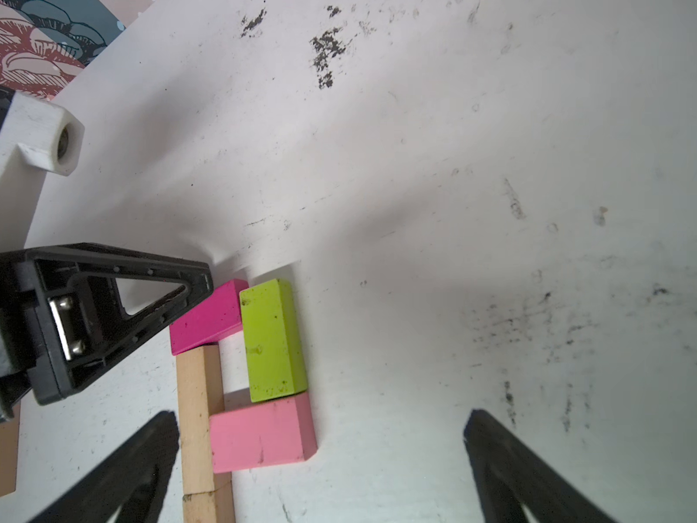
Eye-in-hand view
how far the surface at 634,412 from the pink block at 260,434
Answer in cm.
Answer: It's about 16.4 cm.
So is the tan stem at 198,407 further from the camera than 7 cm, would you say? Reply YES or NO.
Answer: YES
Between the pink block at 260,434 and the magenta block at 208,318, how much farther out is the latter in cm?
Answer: Around 2.7 cm deeper.
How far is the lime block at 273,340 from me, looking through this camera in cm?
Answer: That's 16.4 cm.
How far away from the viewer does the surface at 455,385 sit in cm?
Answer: Somewhere near 14.5 cm.
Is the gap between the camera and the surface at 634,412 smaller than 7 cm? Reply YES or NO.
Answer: NO
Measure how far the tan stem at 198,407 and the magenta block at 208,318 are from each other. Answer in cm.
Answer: roughly 5.0 cm
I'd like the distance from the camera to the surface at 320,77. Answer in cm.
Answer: Around 21.0 cm.
